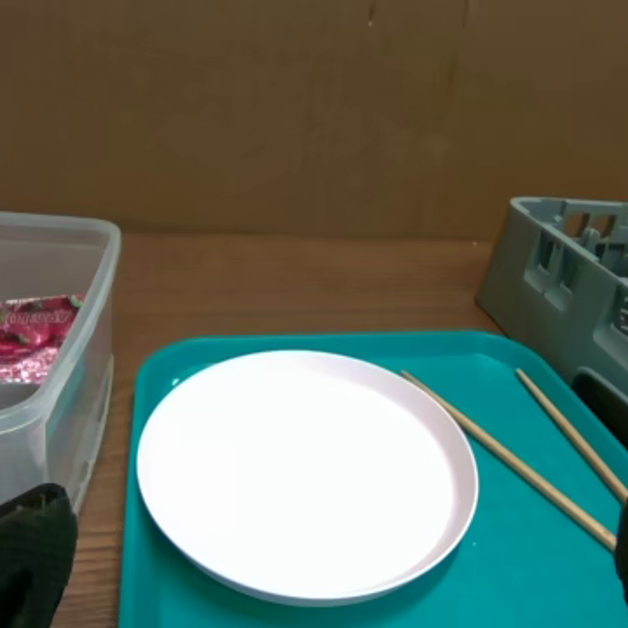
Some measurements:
My fingers need to get to the teal tray at pixel (x=527, y=573). Left or right, up or down, forward or back, by how much each? Give it in m. Roughly is fine. Digits only. Use signs: + is right and down and forward. Answer: +0.09, +0.18, +0.13
How big is the sideways gap from the hand to the wooden chopstick at pixel (x=505, y=454), and which way? Give it in m. Roughly is fine. Digits only. Use signs: + is right. Answer: +0.10
Tell me whether the large white plate at pixel (x=309, y=477) sits left of the fingers. Answer: yes
